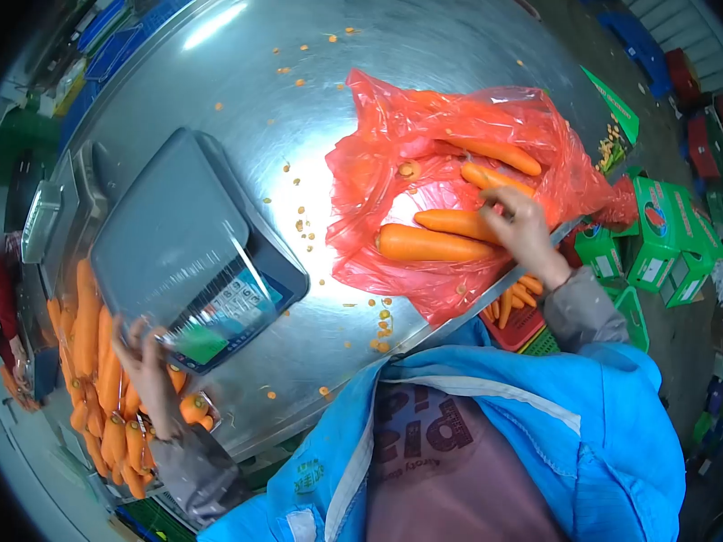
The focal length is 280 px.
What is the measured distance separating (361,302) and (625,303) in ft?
3.35

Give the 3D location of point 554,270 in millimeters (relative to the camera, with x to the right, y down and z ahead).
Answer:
(224, -2, 268)

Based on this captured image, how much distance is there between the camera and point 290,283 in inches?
16.56

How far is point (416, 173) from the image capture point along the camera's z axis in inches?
16.95

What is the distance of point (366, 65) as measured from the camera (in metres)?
0.42

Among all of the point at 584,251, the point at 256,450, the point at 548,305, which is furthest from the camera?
the point at 584,251

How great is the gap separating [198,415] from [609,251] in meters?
1.32

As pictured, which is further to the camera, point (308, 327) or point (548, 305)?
point (308, 327)

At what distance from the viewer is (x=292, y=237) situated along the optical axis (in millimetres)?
459

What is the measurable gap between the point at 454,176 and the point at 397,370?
0.32 meters

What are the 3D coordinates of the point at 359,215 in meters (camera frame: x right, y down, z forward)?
(-0.003, -0.066, 0.326)

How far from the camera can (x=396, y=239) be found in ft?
1.29

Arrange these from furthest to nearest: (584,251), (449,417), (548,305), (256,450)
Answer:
(584,251), (256,450), (548,305), (449,417)

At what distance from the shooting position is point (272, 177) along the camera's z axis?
0.45 m

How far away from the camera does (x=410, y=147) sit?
437 mm

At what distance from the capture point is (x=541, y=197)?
1.199 ft

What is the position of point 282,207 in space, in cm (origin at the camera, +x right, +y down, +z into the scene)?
(-13.6, -10.9, 45.7)

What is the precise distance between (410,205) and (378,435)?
0.35 m

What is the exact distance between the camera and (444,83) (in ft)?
1.39

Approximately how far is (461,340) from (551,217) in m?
0.29

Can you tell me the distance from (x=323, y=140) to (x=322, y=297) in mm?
272

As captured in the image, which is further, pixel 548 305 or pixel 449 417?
pixel 548 305
